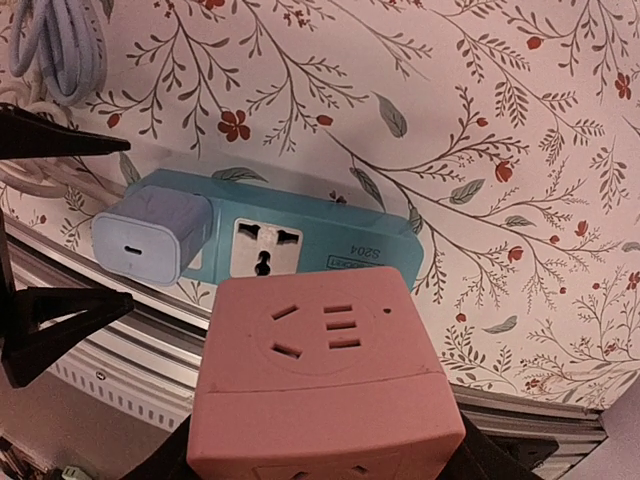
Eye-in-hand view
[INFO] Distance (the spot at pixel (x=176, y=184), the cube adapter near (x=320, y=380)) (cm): 12.9
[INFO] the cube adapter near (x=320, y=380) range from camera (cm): 7.0
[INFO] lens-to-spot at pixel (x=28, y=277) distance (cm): 21.9
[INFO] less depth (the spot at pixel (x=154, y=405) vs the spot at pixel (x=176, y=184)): spot at pixel (x=176, y=184)
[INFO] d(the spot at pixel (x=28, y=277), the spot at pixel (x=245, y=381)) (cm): 28.1
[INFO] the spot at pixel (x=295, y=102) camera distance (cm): 16.7
